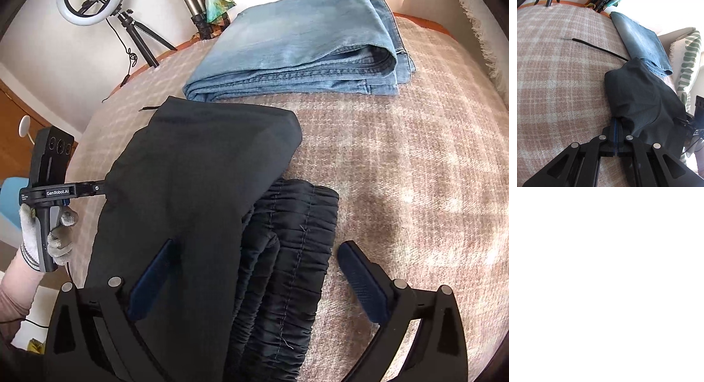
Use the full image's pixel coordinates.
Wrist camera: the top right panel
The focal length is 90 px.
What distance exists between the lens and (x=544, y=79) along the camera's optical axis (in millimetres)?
81

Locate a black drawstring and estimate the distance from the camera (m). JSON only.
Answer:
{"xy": [598, 48], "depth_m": 0.149}

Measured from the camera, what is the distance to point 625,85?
0.409 ft

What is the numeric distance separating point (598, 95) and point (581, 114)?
0.035 metres

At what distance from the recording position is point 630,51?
198 mm

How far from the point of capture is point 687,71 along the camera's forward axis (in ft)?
1.344

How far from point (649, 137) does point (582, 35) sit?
0.214 metres

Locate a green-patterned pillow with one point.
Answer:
[688, 60]

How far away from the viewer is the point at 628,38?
0.202 metres

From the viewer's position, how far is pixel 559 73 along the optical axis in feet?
0.313

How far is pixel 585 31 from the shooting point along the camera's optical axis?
143 millimetres

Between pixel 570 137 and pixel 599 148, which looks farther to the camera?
pixel 570 137

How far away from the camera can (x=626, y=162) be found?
10.6 cm

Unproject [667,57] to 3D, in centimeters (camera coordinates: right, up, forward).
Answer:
(24.5, 16.2, 30.6)

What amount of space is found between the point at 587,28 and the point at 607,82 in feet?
0.440

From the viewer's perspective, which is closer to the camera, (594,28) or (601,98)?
(601,98)

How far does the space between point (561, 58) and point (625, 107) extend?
11.0 centimetres

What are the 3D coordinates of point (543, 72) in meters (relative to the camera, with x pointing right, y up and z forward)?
(-0.082, 0.027, 0.082)
